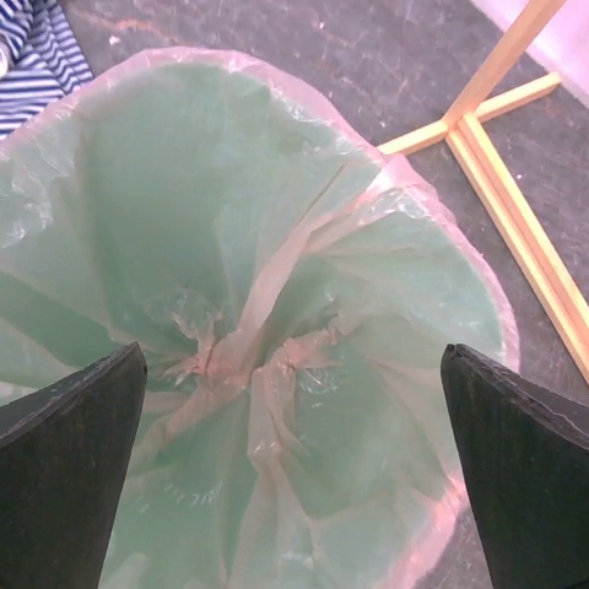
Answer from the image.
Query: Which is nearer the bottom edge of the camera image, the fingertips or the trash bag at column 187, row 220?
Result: the fingertips
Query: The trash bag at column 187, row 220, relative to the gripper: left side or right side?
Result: left
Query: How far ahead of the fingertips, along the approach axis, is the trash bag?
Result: 5.7 inches
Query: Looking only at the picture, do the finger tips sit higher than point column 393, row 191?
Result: no
